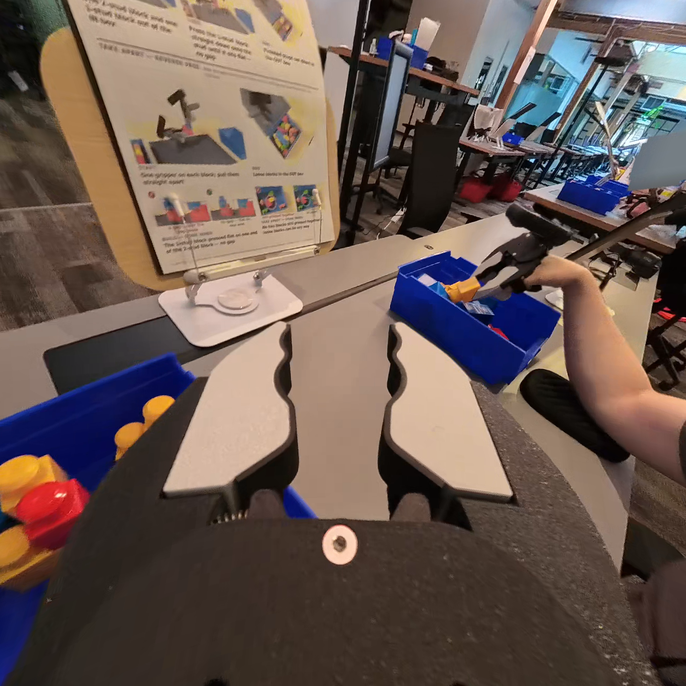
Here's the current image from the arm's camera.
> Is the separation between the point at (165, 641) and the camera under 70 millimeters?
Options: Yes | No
Yes
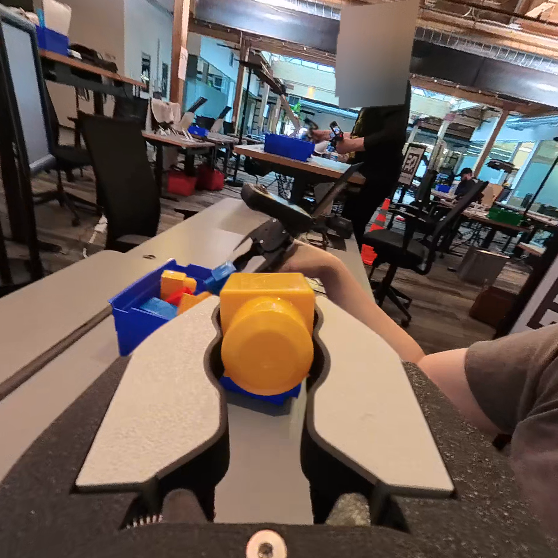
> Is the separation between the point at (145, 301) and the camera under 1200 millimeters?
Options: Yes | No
Yes
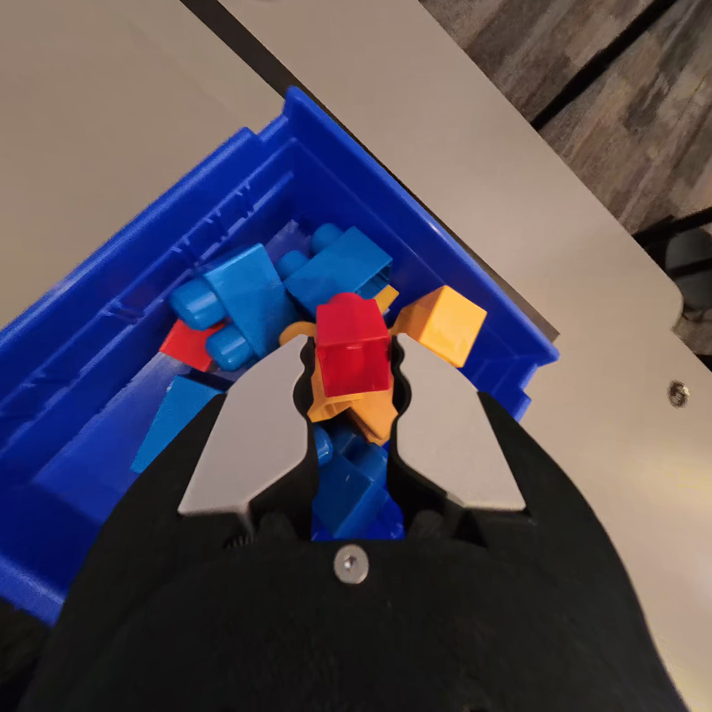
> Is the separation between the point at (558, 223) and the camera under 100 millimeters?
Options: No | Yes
No
